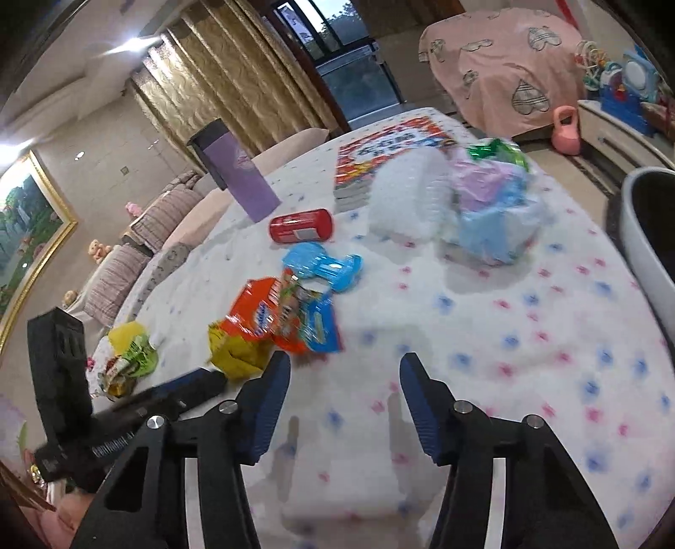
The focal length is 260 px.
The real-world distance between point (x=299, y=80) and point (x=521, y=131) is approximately 166 cm.
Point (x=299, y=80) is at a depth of 155 cm.
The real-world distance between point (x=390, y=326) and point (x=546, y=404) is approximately 11 cm.
